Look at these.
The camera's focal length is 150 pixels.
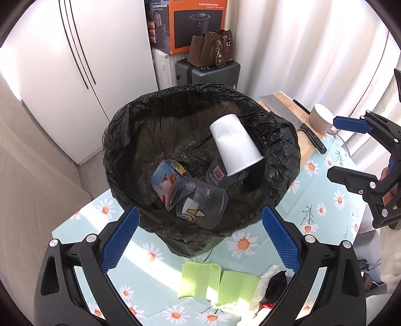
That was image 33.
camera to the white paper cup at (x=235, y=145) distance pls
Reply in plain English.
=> Maybe 23.3 cm.
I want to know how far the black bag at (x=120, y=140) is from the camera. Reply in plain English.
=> Somewhere near 19.7 cm.
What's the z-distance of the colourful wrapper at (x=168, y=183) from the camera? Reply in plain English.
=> Estimated at 29.2 cm.
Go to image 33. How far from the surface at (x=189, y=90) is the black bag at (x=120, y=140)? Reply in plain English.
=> Best guess: 14.2 cm.
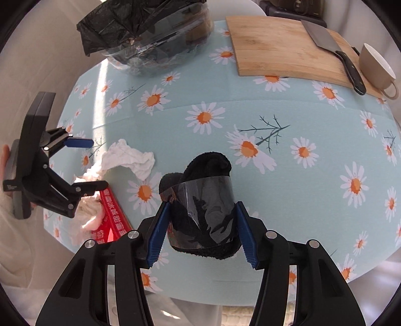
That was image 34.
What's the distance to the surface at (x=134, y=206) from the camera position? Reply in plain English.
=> About 20.2 cm.
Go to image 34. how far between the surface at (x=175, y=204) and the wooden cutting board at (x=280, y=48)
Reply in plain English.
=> About 30.4 cm apart.
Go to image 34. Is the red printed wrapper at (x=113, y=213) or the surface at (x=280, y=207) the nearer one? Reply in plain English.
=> Closer: the surface at (x=280, y=207)
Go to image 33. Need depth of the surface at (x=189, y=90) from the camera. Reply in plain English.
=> The camera is 24.7 cm from the surface at (x=189, y=90).
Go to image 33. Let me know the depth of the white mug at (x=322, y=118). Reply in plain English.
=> About 36.7 cm.
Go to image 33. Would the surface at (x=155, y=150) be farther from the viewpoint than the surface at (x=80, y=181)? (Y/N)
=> N.
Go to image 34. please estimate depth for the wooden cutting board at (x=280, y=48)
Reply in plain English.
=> Approximately 18.9 cm.
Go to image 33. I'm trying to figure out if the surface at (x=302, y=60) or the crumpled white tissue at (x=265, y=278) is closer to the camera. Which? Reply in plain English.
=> The crumpled white tissue at (x=265, y=278), I think.
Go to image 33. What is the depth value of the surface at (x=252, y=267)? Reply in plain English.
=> Approximately 25.7 cm.
